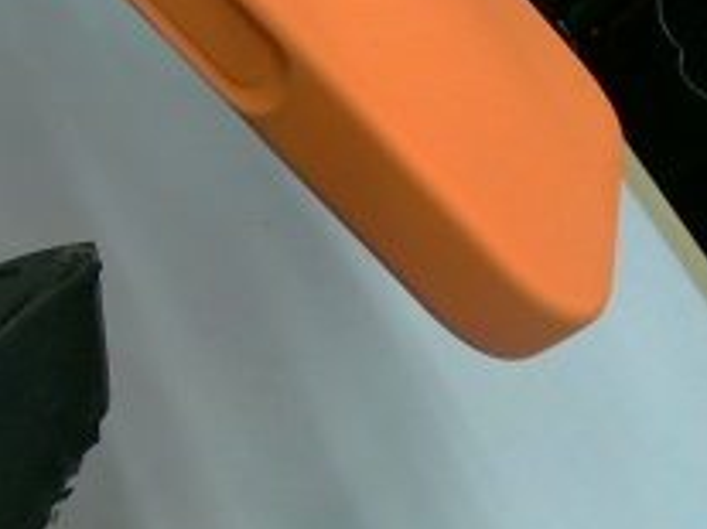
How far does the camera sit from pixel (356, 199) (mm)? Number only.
77

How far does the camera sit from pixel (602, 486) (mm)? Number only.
244

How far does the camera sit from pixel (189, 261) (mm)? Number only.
190

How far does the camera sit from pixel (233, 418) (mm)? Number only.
175

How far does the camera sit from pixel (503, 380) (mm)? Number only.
241

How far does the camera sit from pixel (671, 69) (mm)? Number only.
1393

